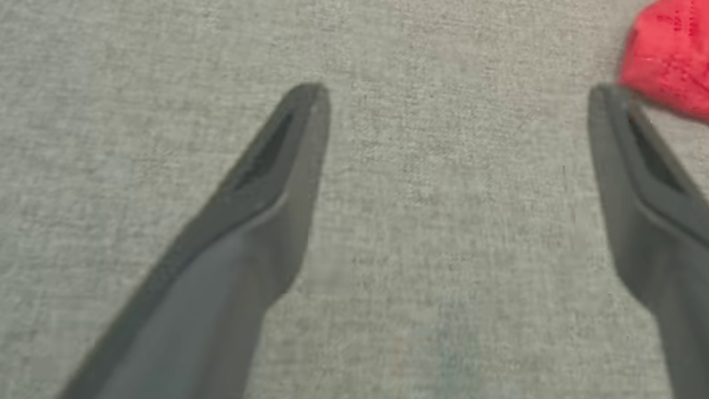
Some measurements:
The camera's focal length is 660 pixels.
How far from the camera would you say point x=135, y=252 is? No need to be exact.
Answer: 6 in
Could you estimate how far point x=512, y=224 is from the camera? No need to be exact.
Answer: 6 in
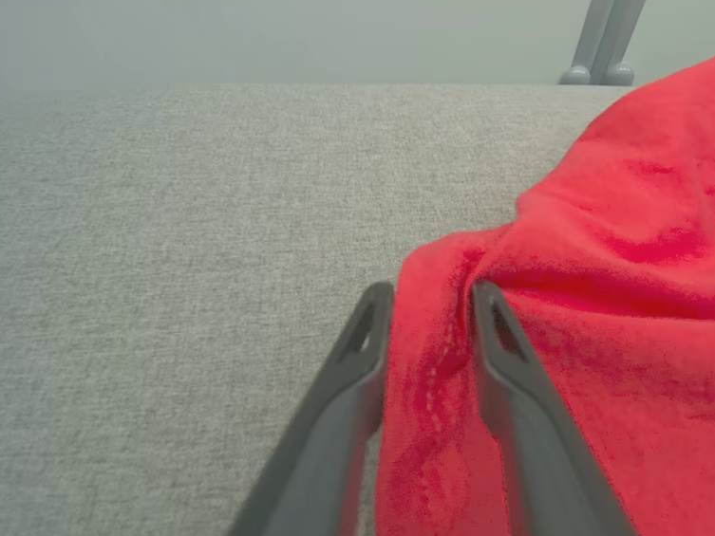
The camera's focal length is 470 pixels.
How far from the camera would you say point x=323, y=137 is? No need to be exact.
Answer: 9 in
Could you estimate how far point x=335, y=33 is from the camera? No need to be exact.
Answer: 21 in
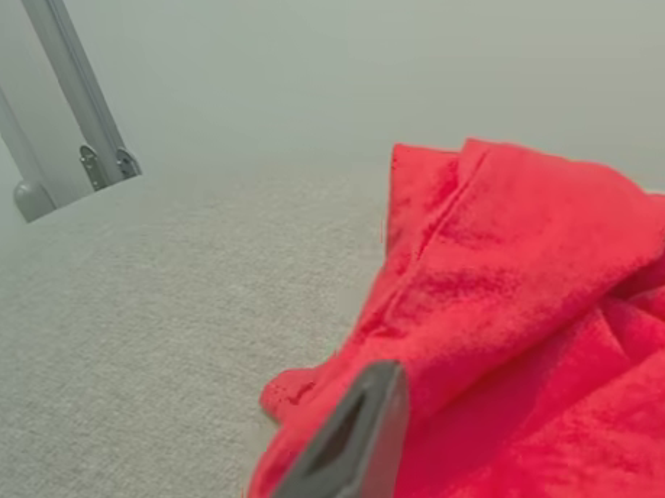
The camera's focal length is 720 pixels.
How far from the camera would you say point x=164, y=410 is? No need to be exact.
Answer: 13 in
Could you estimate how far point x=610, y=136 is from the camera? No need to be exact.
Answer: 28 in
